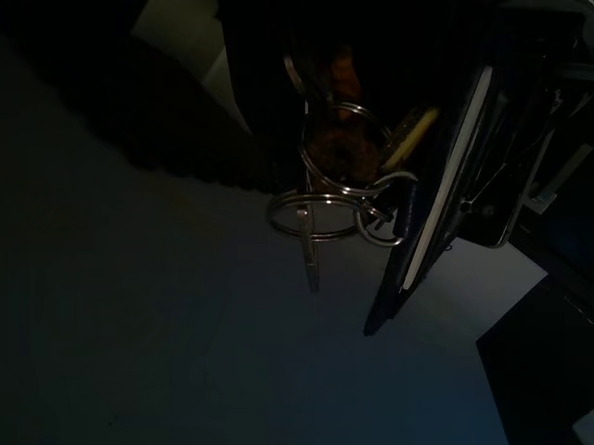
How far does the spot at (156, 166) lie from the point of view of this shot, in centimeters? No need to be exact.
40 centimeters or so.
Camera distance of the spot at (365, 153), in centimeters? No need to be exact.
8 centimeters from the camera.
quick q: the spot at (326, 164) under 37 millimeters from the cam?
no
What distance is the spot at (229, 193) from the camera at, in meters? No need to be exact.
Depth: 0.49 meters.
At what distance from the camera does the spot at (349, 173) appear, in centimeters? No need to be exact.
Looks like 8 centimeters.
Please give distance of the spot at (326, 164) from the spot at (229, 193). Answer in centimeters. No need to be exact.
Estimated: 42 centimeters.
